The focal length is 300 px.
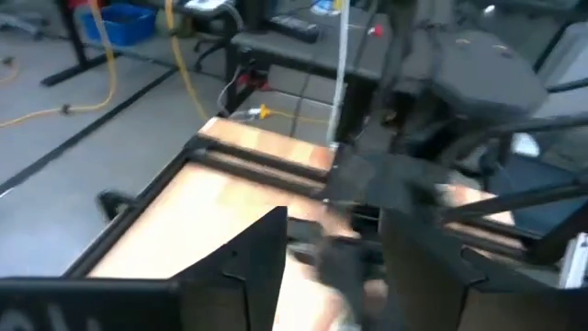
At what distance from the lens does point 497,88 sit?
0.611 feet

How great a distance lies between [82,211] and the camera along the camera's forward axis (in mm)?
1486

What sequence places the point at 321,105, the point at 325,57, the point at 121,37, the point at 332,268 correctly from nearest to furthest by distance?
the point at 332,268 → the point at 325,57 → the point at 321,105 → the point at 121,37

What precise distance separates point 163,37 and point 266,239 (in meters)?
3.710

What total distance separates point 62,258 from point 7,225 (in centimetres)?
34.3

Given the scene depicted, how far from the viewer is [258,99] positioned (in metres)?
2.477

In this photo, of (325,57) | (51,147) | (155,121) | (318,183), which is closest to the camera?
(318,183)

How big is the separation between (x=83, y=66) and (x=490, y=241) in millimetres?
3063

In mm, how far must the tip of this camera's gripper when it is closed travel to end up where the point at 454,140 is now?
149

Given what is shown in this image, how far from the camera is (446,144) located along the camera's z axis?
21.5 cm

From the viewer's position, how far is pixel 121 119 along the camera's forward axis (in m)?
2.070

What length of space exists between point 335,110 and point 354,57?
158 millimetres

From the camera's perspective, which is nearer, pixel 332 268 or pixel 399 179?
pixel 399 179

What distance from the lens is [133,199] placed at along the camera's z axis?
526mm

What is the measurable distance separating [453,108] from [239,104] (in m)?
2.327

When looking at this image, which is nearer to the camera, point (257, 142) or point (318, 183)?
point (318, 183)

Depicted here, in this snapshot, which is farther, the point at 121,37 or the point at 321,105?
the point at 121,37

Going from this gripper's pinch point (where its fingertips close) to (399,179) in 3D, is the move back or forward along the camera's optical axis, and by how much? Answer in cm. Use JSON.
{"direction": "forward", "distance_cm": 6.8}

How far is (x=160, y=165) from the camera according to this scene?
1.790m

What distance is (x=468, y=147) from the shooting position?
21.4 centimetres

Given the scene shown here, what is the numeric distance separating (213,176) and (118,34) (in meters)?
3.010

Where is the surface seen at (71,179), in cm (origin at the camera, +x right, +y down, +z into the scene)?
(-124.3, 6.2, 162.1)

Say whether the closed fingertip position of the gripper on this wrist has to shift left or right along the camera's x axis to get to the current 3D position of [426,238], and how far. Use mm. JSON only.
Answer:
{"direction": "right", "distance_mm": 24}

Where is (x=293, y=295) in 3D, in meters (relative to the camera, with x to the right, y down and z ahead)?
(-0.005, 0.198, 0.462)

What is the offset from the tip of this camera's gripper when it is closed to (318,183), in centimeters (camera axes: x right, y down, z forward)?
(3.7, 1.3, 53.9)

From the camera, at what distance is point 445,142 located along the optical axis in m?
0.214

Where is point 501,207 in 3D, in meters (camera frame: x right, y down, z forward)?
(0.347, 0.066, 0.500)
